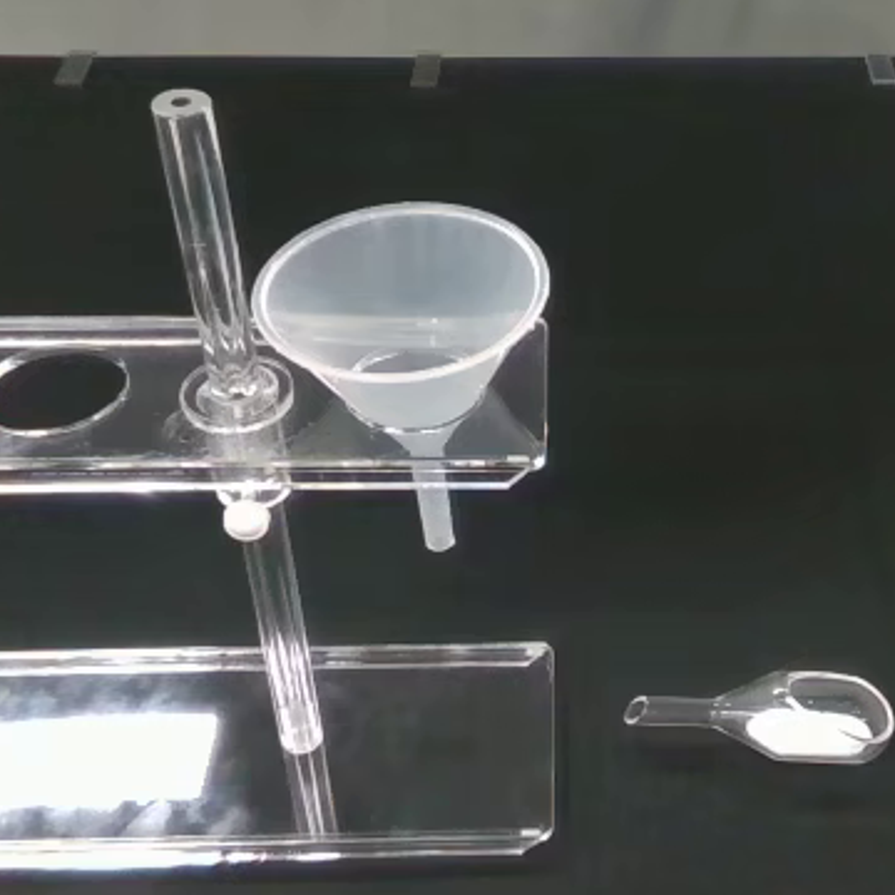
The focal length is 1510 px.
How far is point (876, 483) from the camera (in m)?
0.727
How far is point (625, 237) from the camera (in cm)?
88.4
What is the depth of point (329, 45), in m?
1.257
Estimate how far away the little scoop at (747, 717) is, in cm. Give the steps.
True size ≈ 10.7 cm
Endpoints: (625, 717), (893, 717)
Size in the image = 893 - 625 = 268 px
Depth = focal length · true size / size in the image = 1510 · 10.7 / 268 = 60.3 cm
